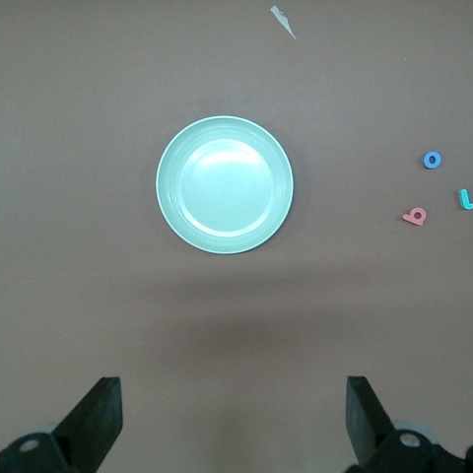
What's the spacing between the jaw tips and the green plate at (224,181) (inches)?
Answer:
17.1 inches
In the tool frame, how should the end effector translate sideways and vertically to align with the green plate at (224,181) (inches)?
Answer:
1.7 inches to the left, 4.5 inches up
